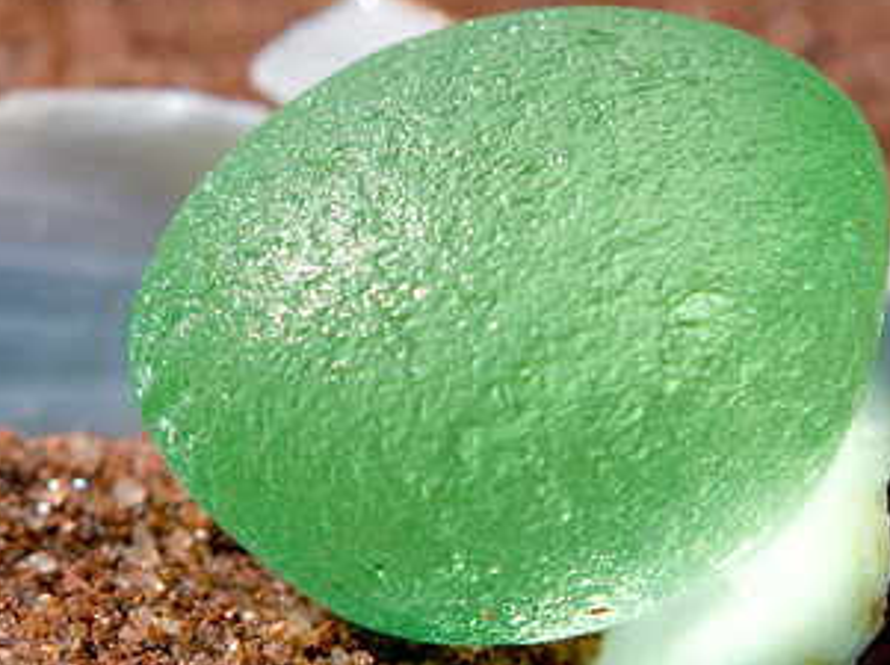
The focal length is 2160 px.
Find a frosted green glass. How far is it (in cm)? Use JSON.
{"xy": [521, 323], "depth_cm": 4.9}
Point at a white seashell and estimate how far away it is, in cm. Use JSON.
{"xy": [51, 302], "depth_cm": 6.7}
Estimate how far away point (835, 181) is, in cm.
5.2
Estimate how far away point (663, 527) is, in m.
0.051
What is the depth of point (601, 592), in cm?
5.3
